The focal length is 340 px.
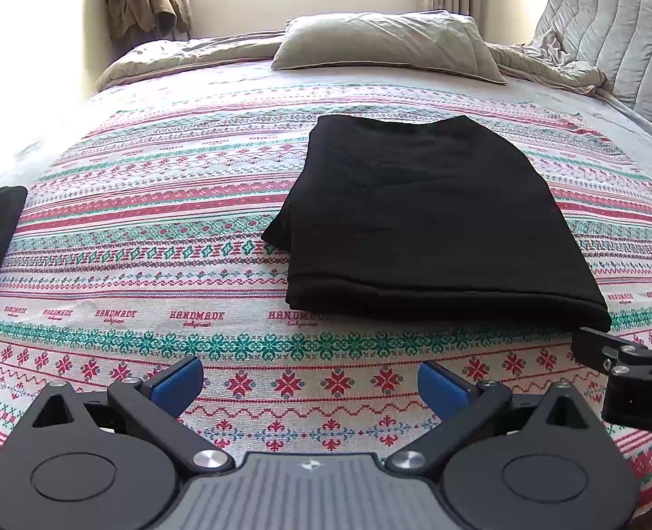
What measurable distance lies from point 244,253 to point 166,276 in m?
0.060

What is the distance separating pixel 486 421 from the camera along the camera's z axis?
71mm

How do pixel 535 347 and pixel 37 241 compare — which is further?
pixel 37 241

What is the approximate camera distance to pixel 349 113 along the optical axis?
1.478 feet

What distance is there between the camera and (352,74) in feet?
2.197

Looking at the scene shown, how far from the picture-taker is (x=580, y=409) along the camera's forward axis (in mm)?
64

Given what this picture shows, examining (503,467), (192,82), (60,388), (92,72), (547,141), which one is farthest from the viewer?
(92,72)

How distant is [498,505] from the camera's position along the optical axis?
0.138 ft

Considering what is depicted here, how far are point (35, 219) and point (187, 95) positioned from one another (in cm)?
44.6

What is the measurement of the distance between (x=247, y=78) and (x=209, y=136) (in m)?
0.370

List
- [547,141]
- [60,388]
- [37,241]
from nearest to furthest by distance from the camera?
[60,388]
[37,241]
[547,141]

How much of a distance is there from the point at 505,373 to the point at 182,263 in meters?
0.226

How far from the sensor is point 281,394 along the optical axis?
159 millimetres

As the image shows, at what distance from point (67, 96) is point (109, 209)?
170.3 cm

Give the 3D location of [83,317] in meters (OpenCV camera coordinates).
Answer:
(-0.174, 0.036, 0.194)

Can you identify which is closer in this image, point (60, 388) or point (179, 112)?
point (60, 388)

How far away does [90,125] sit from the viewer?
0.560 m

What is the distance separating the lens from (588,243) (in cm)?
24.5

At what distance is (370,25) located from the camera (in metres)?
0.734

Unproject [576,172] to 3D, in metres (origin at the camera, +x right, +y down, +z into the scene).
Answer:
(0.343, -0.130, 0.353)

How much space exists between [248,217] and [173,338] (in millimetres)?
121

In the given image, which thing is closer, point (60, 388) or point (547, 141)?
point (60, 388)

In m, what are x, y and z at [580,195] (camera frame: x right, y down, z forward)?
(0.302, -0.086, 0.307)
